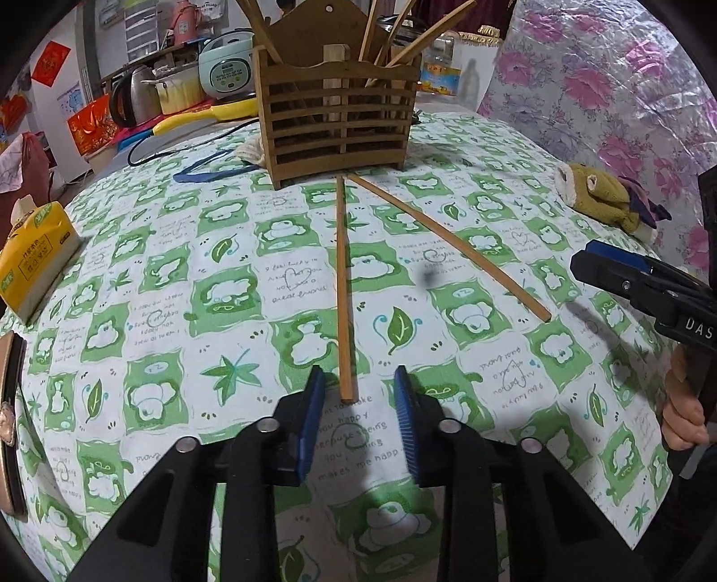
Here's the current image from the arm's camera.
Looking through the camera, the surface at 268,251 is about 17.6 centimeters away.
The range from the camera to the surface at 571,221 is 24.2 centimeters.
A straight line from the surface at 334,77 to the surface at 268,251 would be 15.6 centimeters long.
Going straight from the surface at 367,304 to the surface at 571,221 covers 27.6 centimeters.
